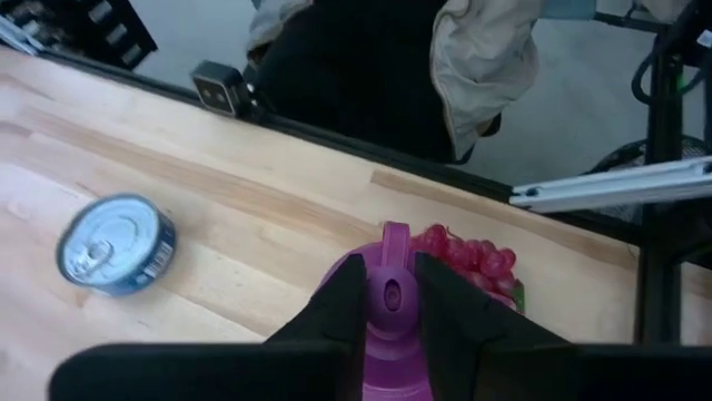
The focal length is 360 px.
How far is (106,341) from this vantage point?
289mm

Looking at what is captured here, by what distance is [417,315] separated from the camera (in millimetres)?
94

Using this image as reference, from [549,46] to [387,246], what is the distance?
1714mm

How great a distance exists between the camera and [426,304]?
85mm

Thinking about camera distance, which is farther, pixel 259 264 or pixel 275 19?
pixel 275 19

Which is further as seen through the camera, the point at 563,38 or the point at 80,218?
the point at 563,38

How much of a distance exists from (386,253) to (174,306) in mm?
261

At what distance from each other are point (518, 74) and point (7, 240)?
2.621ft

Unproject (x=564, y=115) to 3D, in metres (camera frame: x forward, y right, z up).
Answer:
(1.307, 0.751, 0.324)

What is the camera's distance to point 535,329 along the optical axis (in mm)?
62

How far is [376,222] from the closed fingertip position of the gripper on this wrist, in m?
0.218

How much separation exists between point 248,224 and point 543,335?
305mm

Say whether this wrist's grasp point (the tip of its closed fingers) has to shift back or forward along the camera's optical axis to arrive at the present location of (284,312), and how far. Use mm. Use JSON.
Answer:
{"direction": "forward", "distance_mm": 183}

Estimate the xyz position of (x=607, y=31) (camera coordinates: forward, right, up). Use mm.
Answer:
(1516, 1059, 732)

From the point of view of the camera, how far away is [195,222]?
338 mm

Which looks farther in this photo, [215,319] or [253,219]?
[253,219]

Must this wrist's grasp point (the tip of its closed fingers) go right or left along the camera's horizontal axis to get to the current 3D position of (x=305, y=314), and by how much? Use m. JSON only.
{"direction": "left", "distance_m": 0.020}

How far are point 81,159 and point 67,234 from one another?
0.386 feet

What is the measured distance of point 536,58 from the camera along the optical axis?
715mm

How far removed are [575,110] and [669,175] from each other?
1.266 m

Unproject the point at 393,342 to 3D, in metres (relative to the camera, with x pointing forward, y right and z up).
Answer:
(0.100, 0.009, -0.039)

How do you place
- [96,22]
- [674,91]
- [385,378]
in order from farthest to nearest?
[96,22]
[674,91]
[385,378]

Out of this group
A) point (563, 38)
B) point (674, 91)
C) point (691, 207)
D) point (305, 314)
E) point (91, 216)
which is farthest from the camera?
point (563, 38)

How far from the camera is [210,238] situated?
32.9cm

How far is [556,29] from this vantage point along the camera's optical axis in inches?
60.40

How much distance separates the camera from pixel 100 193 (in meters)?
0.361

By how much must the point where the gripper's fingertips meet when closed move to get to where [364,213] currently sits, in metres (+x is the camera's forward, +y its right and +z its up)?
(0.223, -0.005, 0.010)
